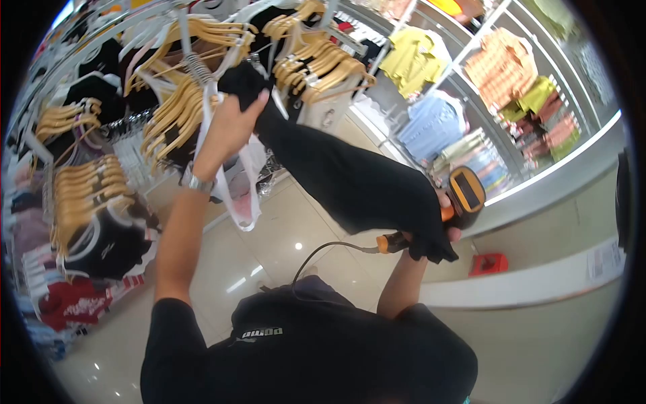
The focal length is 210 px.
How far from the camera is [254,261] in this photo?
131.5 centimetres

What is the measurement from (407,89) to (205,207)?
1.583 meters

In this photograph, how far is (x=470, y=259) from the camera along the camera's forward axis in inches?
64.06

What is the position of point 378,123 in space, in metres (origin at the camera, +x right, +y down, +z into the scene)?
(0.583, -0.725, 1.777)

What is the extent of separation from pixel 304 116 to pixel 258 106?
557 mm

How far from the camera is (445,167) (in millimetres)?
1396

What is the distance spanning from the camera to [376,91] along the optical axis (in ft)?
5.898

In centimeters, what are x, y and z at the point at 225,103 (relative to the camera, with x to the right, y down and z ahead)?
(-12.6, -13.6, 24.5)

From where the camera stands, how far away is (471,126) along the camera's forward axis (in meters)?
1.187

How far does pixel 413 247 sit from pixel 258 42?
2.942ft

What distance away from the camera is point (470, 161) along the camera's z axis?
3.956 ft

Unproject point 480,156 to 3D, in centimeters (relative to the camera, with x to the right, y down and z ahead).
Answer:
(120.7, -32.3, 113.3)

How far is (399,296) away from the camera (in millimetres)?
361

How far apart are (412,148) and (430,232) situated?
1.648 m

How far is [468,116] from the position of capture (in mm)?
1173

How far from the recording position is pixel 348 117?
189.2 cm
